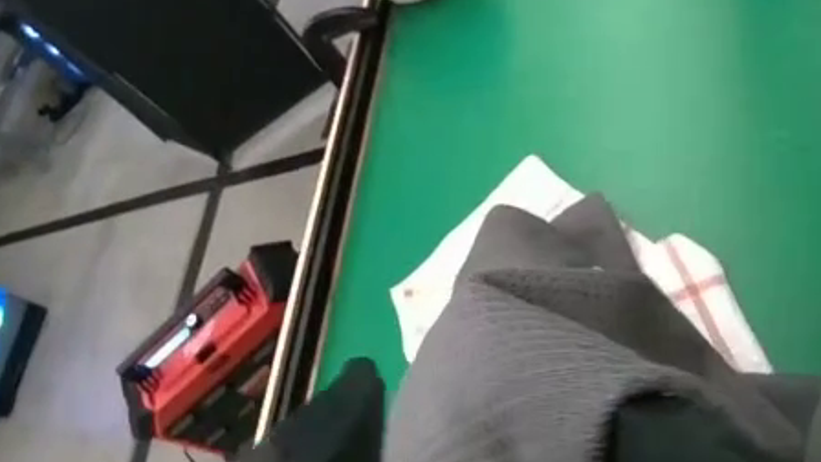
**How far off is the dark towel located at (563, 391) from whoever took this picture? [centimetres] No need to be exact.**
10

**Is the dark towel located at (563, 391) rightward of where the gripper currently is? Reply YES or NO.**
YES

